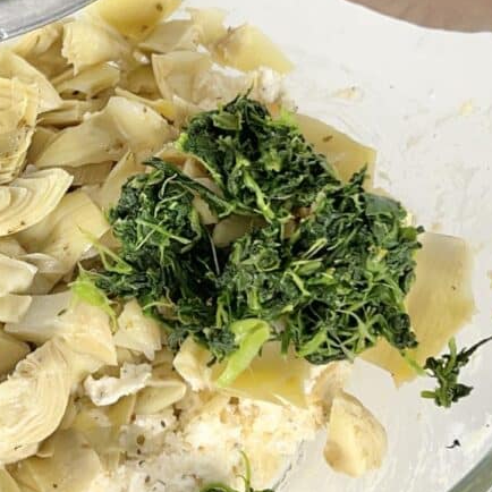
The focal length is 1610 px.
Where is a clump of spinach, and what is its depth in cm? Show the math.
Location: (282, 254)
Edges: (118, 203), (408, 289)
Apparent size = √((408 - 118)² + (289 - 203)²) = 302 px
True size ≈ 8.6 cm
Depth = focal length × true size / apparent size = 1610 × 8.6 / 302 = 45.8 cm
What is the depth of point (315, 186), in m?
0.455
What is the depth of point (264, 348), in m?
0.464
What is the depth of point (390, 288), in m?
0.458
